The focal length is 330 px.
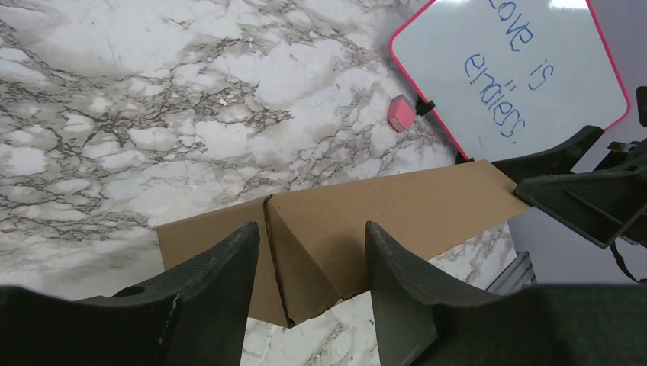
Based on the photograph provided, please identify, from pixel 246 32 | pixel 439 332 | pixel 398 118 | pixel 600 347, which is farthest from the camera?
pixel 398 118

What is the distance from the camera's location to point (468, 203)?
241 millimetres

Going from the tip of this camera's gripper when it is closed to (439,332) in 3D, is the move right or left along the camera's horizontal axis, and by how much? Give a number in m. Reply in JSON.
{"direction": "right", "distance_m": 0.026}

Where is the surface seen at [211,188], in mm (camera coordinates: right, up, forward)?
(-113, -2, 326)

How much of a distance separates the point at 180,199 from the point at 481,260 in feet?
1.934

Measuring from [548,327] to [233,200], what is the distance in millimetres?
329

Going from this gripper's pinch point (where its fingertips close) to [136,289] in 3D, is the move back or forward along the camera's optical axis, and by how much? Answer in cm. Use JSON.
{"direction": "back", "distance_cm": 7.3}

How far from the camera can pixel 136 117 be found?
293 millimetres

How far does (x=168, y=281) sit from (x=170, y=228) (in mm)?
197

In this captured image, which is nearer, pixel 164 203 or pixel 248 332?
pixel 164 203

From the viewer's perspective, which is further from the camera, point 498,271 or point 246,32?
point 498,271

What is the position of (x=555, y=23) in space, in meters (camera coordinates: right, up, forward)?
(0.380, 0.272, 0.544)

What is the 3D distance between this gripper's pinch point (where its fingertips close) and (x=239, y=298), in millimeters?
48

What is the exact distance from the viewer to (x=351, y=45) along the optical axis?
20.17 inches

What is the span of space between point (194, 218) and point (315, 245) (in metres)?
0.113

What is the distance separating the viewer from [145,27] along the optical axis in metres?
0.311

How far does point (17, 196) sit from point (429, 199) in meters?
0.287

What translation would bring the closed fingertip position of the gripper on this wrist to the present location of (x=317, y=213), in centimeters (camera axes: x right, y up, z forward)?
(0.3, 0.6, 1.3)

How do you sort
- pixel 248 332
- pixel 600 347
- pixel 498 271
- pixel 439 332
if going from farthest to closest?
pixel 498 271, pixel 248 332, pixel 439 332, pixel 600 347

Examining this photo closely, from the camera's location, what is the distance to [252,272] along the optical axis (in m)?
0.130

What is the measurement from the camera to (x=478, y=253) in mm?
659

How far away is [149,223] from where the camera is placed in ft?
0.932

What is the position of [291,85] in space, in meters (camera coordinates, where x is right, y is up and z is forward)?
(-0.044, 0.129, 0.419)

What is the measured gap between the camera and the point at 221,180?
1.099 ft

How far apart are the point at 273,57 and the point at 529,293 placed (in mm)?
418

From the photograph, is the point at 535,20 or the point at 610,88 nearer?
the point at 535,20

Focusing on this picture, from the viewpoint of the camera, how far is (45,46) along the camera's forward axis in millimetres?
258
